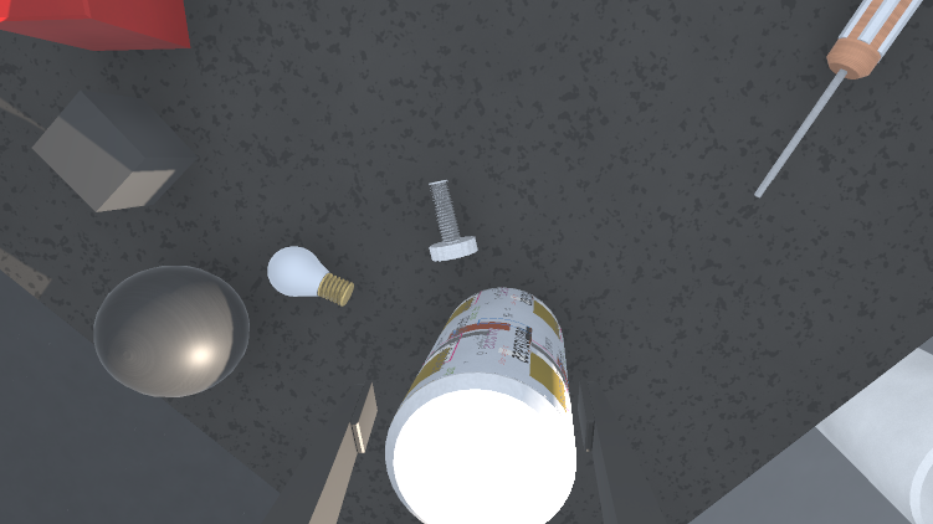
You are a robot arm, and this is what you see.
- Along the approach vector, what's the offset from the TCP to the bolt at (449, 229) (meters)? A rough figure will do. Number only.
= 0.13
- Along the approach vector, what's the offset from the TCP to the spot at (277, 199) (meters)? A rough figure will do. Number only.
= 0.16
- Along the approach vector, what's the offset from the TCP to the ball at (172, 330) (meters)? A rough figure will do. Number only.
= 0.09
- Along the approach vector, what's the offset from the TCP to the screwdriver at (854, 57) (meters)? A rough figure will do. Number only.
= 0.14
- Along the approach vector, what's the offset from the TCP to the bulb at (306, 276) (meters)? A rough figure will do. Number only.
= 0.12
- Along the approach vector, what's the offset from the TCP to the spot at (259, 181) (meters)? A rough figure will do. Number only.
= 0.16
